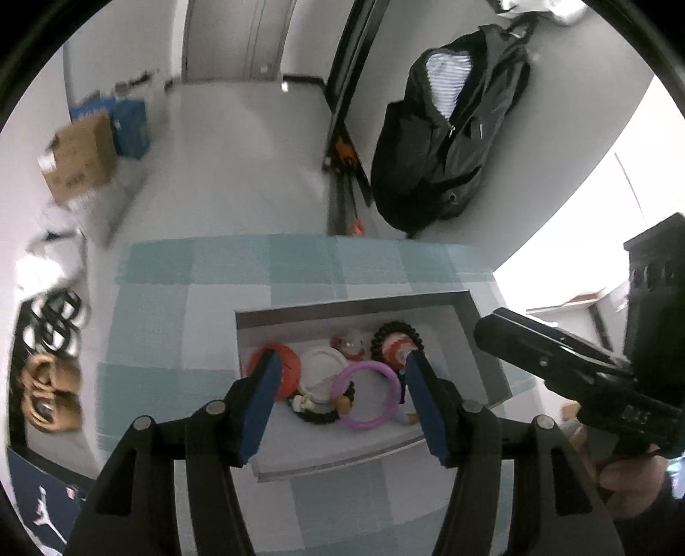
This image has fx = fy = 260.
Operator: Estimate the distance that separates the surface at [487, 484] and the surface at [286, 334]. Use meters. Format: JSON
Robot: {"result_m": 0.161}
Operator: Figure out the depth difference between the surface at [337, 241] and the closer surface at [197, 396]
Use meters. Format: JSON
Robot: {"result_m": 0.113}
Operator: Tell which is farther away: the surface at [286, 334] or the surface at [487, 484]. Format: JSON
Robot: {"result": "surface at [286, 334]"}
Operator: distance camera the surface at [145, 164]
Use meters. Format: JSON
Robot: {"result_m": 0.810}
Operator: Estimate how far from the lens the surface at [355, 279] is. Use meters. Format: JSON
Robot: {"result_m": 0.255}
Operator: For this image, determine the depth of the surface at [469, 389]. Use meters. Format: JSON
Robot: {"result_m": 0.197}
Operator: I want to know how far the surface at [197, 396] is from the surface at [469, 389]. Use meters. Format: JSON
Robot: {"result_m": 0.218}
